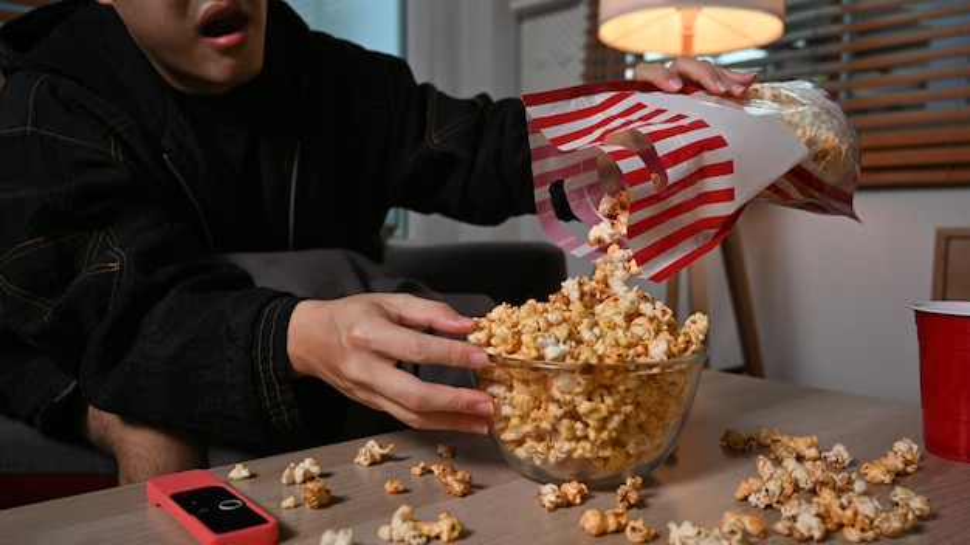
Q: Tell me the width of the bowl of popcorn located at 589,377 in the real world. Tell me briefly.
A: Probably around 17.6 centimeters.
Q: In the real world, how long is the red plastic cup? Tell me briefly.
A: About 12.8 centimeters.
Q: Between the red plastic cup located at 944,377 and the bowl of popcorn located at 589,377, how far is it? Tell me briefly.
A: Straight line: 32.1 centimeters.
